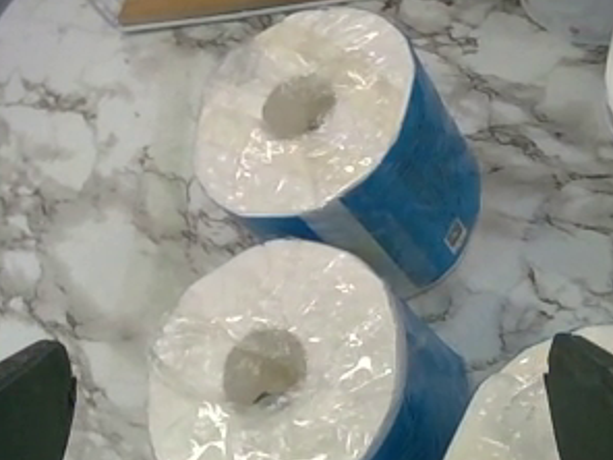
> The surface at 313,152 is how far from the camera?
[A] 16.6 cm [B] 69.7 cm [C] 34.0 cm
C
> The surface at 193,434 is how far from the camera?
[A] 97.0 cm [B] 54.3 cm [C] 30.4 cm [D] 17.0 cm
C
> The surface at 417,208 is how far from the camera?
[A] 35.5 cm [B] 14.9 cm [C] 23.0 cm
A
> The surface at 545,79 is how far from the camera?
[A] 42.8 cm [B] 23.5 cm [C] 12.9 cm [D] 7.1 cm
A
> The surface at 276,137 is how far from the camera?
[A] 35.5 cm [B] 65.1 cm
A
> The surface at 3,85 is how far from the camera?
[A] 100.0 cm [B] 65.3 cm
B
